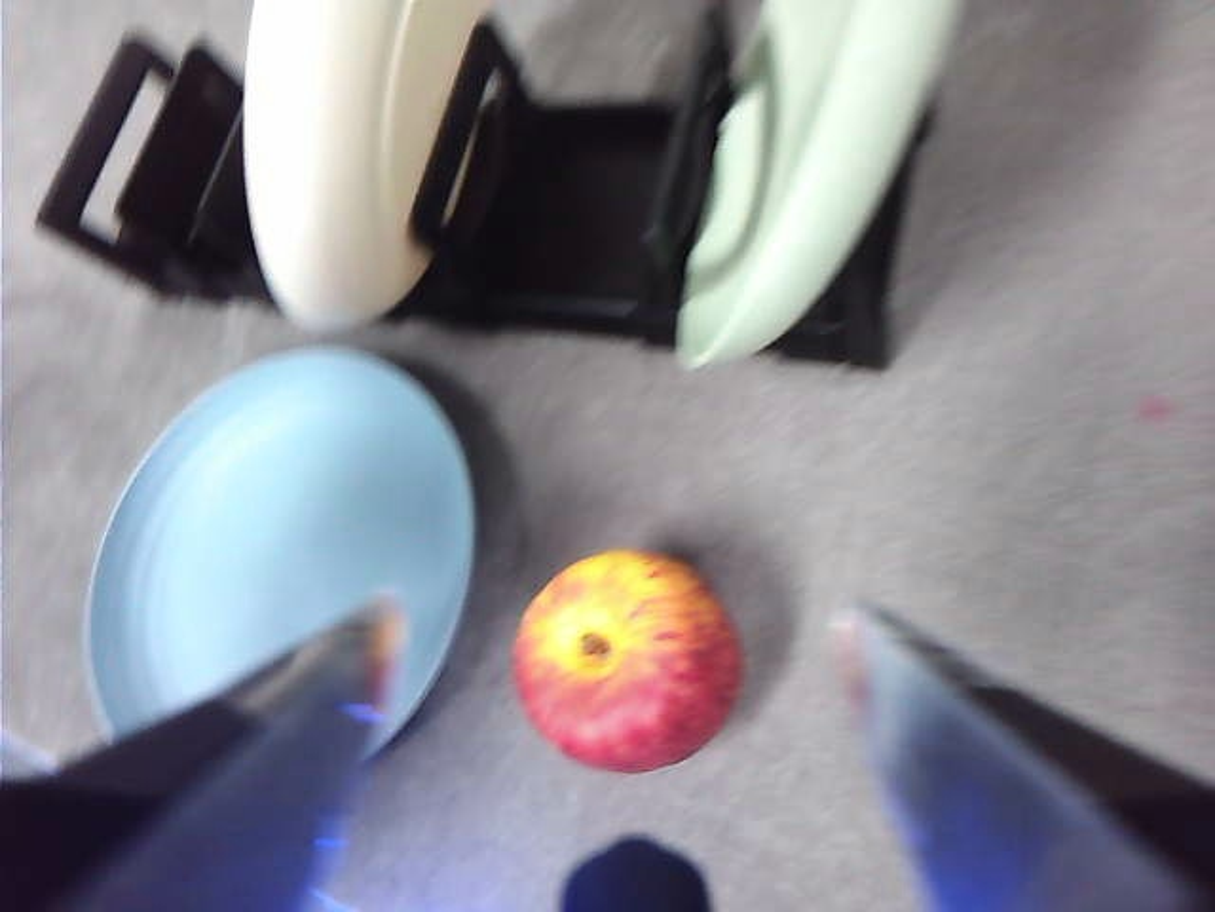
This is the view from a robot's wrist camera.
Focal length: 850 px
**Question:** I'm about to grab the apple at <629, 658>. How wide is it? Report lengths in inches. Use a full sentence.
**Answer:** In reality, the apple at <629, 658> is 2.8 in wide.

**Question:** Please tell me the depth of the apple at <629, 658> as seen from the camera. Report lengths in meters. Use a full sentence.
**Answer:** Seen from the camera, the apple at <629, 658> lies at a depth of 0.256 m.

